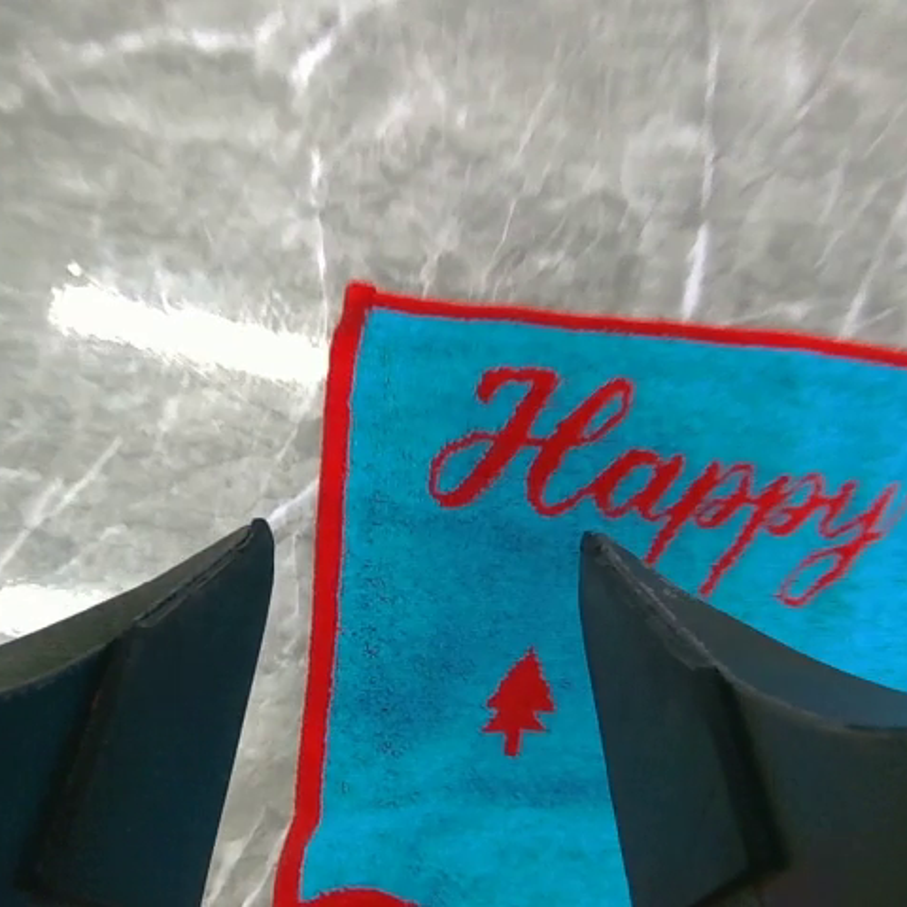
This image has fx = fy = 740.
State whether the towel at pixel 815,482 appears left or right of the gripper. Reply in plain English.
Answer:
Relative to my fingers, the towel at pixel 815,482 is on my right.
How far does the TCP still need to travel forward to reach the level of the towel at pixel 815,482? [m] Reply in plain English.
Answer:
Along where the gripper points, the separation between its tips and the towel at pixel 815,482 is 0.08 m.
